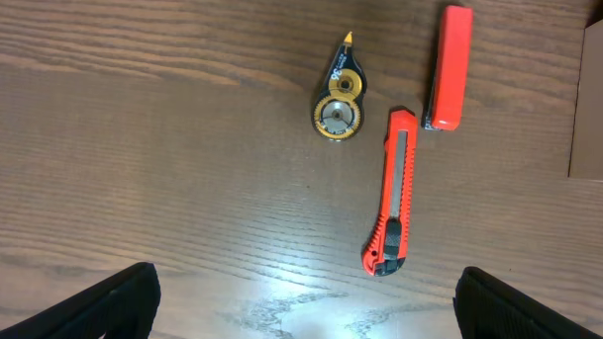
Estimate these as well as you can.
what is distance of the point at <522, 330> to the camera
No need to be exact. I'd estimate 7 cm.
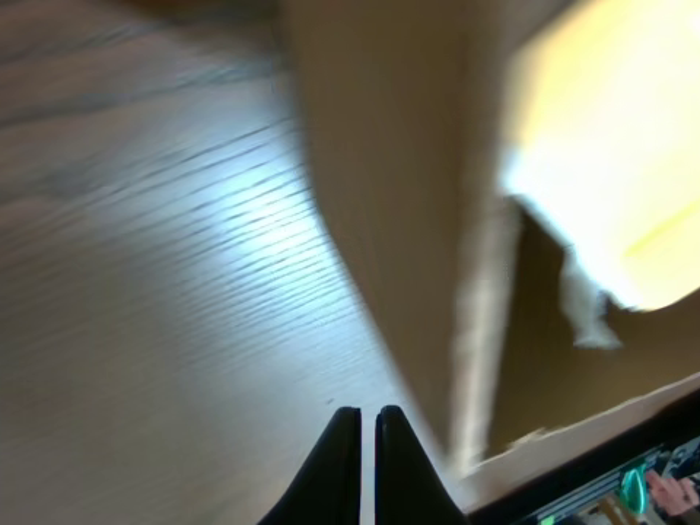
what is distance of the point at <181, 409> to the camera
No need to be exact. I'd estimate 20 cm.
